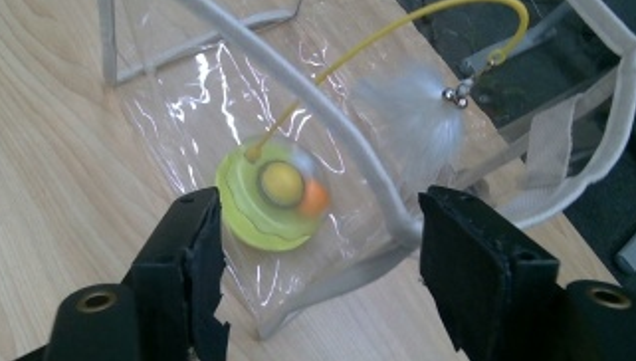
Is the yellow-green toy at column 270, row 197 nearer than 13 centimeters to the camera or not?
no
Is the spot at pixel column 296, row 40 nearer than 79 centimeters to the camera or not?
yes
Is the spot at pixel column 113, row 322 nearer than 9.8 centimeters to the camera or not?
yes
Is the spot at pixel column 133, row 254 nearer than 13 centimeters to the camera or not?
no
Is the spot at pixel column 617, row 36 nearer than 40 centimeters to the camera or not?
yes
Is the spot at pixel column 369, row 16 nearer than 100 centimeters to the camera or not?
yes
